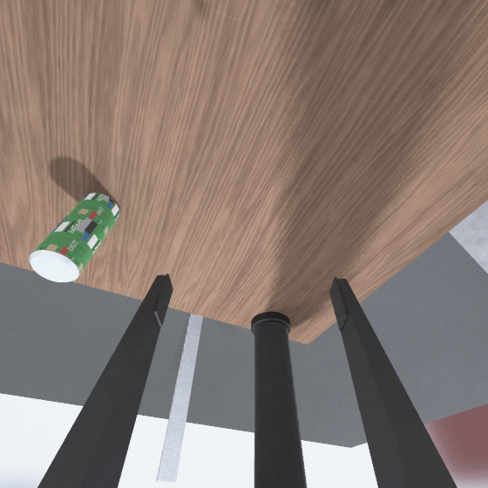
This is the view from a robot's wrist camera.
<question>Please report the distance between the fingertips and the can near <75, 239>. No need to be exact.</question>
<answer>about 26 centimetres</answer>
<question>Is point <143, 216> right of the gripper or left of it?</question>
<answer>left</answer>
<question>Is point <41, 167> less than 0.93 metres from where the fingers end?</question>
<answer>yes</answer>
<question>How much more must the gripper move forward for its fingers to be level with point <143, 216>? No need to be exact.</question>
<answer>about 23 centimetres</answer>
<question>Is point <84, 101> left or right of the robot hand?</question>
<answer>left</answer>
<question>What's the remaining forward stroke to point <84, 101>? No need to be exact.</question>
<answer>about 23 centimetres</answer>
